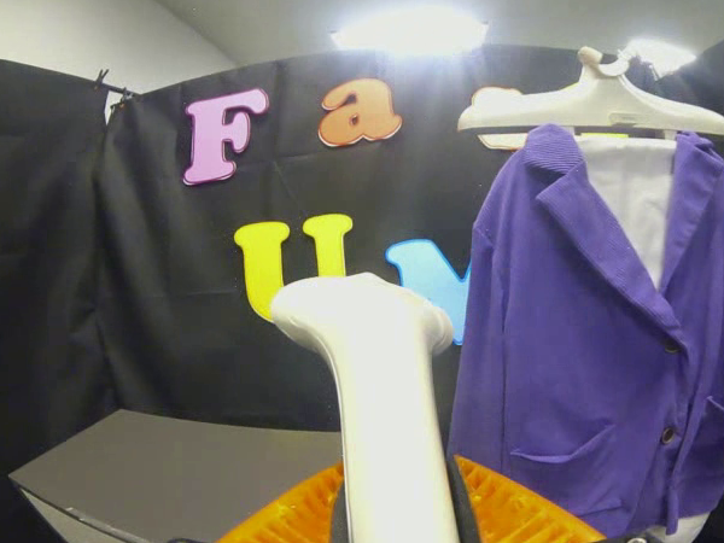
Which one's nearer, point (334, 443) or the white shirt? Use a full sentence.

Of point (334, 443) and the white shirt, the one in front from the camera's view is the white shirt.

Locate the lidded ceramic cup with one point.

I can't find the lidded ceramic cup in this picture.

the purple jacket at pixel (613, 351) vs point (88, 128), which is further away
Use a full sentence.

Looking at the purple jacket at pixel (613, 351) and point (88, 128), the one further back is point (88, 128).

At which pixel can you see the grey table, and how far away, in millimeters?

(177, 469), 390 millimetres

